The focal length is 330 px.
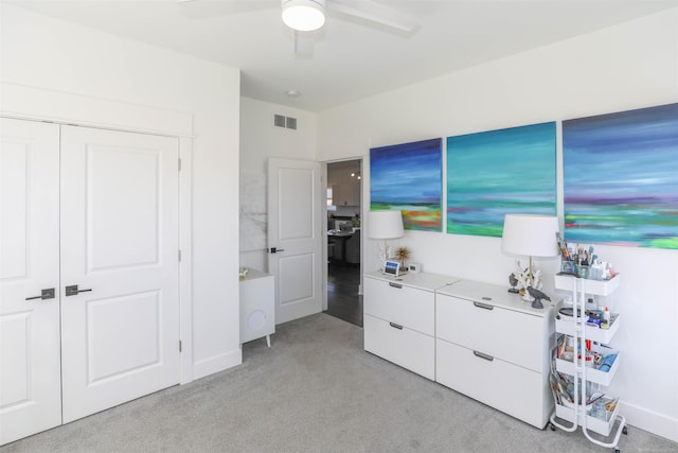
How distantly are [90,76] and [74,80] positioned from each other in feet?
0.33

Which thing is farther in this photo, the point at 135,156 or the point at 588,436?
the point at 135,156

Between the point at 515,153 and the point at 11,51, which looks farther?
the point at 515,153

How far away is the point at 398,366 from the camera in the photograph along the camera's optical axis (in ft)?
10.1

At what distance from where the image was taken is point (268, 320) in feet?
11.4

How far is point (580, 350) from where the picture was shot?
7.21 feet

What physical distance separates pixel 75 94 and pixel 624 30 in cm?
373

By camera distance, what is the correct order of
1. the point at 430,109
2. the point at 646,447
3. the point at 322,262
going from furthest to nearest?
the point at 322,262, the point at 430,109, the point at 646,447

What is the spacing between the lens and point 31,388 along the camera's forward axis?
2191mm

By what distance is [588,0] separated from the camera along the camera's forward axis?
1.99 m

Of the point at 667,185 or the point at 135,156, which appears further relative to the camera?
the point at 135,156

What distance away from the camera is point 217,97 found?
2.95 metres

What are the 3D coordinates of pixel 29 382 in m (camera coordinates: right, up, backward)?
(-2.02, -1.02, -2.18)

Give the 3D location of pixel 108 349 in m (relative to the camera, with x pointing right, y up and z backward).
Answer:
(-1.71, -0.91, -2.47)

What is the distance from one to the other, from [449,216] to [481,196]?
0.35 m

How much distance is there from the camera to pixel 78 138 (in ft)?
7.58

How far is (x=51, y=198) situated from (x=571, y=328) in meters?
3.53

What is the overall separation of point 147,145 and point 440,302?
263 centimetres

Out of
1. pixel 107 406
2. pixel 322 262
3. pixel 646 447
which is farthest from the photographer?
pixel 322 262

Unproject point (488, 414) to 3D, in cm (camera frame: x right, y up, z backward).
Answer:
(108, -135, -240)

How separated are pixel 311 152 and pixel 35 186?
9.74ft

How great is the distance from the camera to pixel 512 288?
2.70m

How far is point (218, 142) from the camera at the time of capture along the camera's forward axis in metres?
2.96
